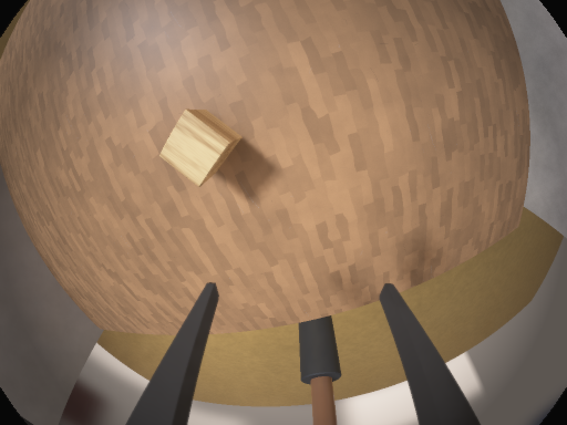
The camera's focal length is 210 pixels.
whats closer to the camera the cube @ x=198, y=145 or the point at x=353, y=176 Closer: the cube @ x=198, y=145
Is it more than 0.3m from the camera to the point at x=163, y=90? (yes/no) no
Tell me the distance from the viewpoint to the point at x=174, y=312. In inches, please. About 10.5in from the camera.
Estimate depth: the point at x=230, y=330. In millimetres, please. 278mm.
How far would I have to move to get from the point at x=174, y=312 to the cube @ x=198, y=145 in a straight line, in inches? Straight line: 10.7in.
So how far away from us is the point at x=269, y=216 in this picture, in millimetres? I'd estimate 189mm.
